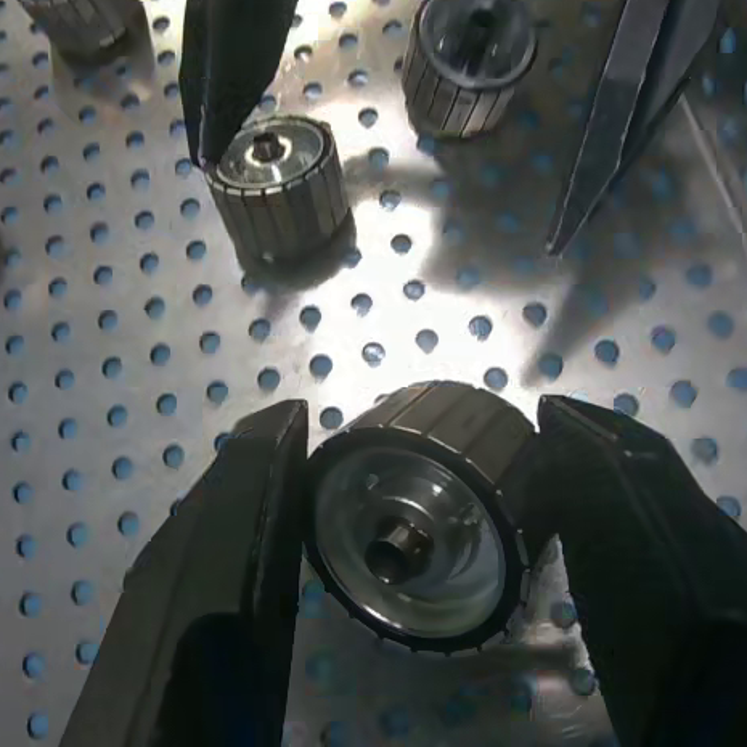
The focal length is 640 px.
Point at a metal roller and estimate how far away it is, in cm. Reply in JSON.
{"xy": [473, 39], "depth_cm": 17.3}
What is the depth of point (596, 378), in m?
0.157
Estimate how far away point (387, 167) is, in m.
0.180
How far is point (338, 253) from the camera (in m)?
0.176
